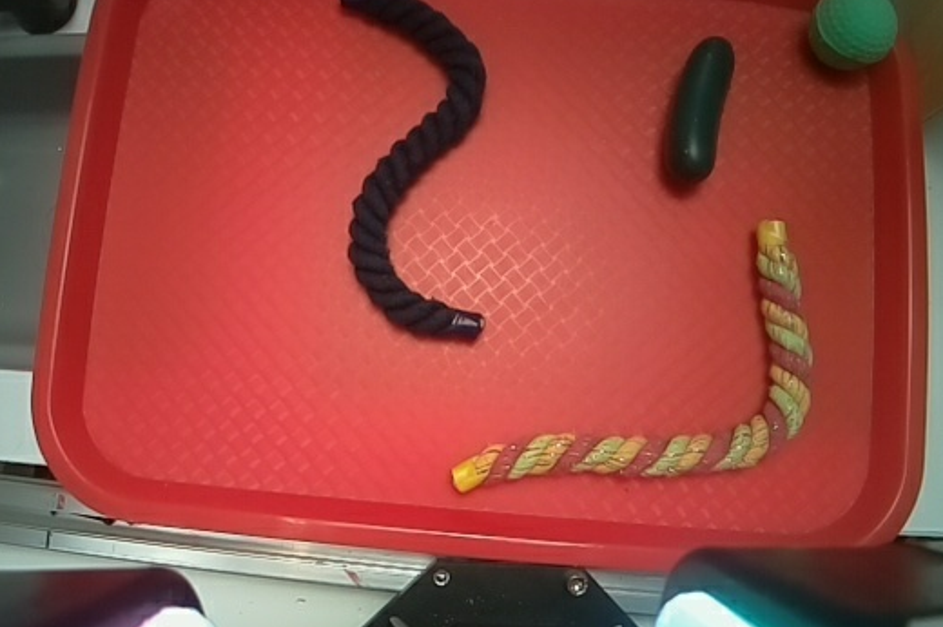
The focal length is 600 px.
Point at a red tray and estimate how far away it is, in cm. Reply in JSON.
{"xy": [194, 403], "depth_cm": 28.0}
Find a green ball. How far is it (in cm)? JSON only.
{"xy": [855, 24], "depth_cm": 25.7}
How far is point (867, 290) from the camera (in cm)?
27.4
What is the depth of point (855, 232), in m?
0.276
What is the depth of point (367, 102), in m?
0.288
